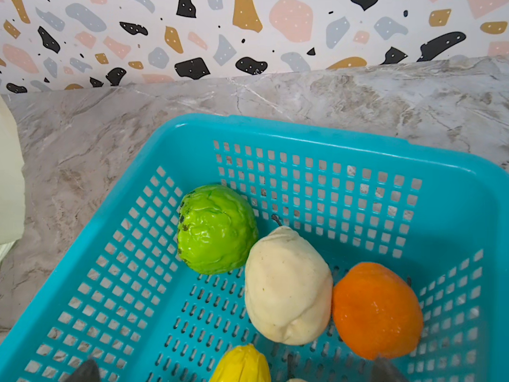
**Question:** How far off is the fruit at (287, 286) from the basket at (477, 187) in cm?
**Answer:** 12.7 cm

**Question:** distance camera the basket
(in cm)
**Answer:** 18.6 cm

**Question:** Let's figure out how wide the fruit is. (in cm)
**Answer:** 6.2 cm

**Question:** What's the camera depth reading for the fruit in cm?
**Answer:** 21.4 cm

